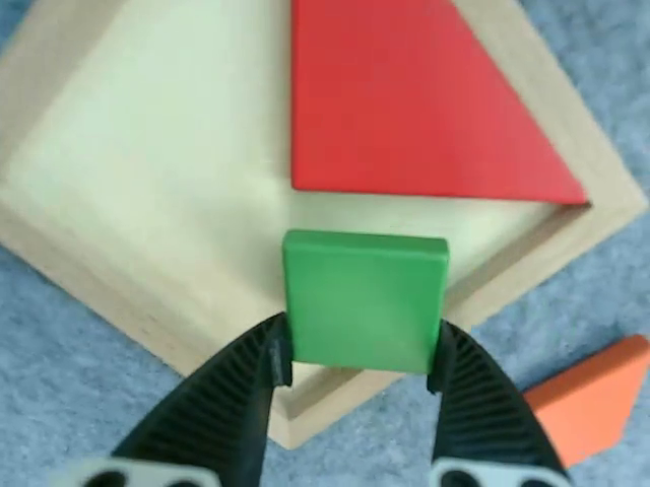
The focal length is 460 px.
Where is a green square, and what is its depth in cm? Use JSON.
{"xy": [366, 298], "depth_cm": 10.4}
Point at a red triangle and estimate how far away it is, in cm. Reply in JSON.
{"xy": [406, 101], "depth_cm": 9.7}
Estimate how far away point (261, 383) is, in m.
0.097
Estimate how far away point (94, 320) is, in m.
0.133
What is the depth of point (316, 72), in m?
0.095
